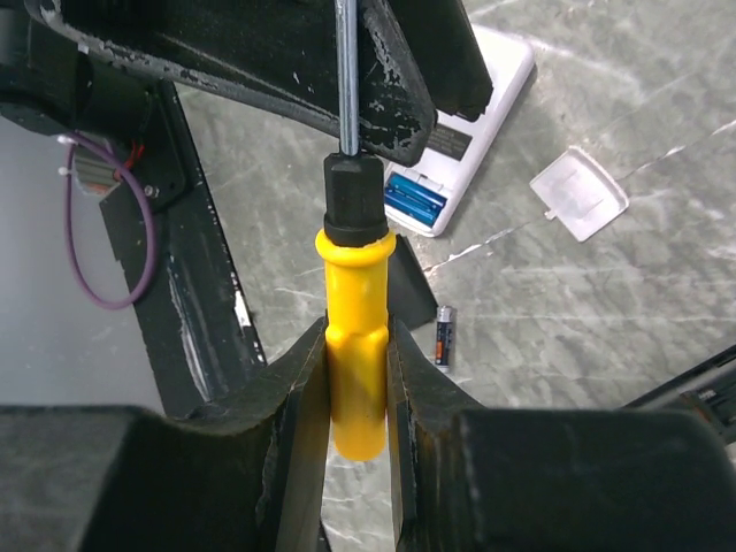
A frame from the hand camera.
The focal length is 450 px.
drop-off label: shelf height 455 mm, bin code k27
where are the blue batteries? in the white device's open compartment
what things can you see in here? there's a yellow-handled screwdriver in the gripper, a white device with an open battery compartment, a small white cover, a loose battery, a purple cable and some black robot parts.
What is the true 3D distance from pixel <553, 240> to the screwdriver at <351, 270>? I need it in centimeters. Estimated: 20.5 centimeters.
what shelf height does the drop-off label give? the label gives a shelf height of 455 mm.
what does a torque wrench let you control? how tightly a bolt gets turned
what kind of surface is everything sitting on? it's a grey, marble-look surface with pale veins running through it.
